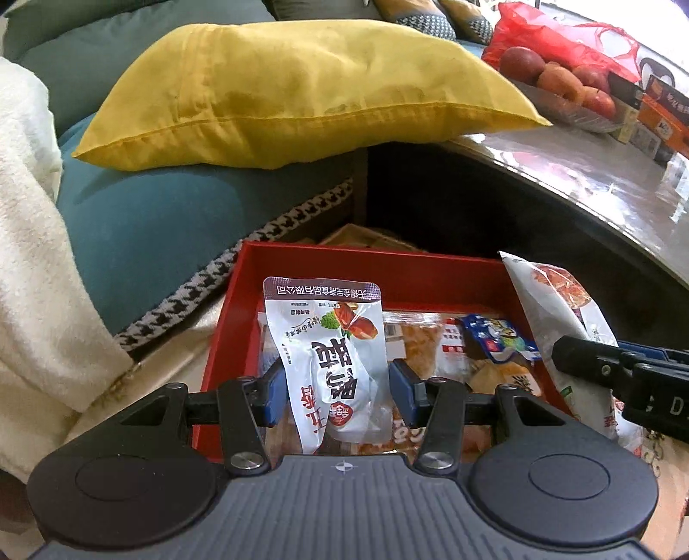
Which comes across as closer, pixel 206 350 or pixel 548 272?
pixel 548 272

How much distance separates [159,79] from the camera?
0.628ft

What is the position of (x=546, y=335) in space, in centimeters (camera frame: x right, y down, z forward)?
(11.1, 2.4, 14.9)

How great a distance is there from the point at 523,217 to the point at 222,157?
27.2 cm

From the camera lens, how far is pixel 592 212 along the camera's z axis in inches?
7.86

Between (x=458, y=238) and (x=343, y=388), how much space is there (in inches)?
10.09

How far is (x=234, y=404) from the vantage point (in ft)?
0.278

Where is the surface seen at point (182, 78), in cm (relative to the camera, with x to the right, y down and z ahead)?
(-13.0, -17.3, 19.5)

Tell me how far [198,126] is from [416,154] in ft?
0.692

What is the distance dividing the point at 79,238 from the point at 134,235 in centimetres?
4.9

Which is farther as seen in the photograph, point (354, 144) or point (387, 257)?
point (387, 257)

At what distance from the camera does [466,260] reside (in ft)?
0.929

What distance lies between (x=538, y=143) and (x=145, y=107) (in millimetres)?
394

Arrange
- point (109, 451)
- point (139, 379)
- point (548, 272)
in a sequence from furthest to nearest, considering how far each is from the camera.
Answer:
point (139, 379)
point (548, 272)
point (109, 451)

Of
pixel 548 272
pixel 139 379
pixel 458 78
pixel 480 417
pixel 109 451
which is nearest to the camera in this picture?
pixel 109 451

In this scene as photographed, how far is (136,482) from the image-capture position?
46 millimetres

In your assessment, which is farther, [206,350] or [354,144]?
[206,350]

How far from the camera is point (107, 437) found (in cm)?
5.7

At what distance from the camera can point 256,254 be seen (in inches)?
10.83

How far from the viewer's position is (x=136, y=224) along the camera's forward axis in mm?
211

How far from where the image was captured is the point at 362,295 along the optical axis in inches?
6.52

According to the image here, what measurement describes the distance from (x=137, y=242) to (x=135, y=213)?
0.94 inches

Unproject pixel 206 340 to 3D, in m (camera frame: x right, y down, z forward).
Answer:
(-0.130, 0.047, 0.285)
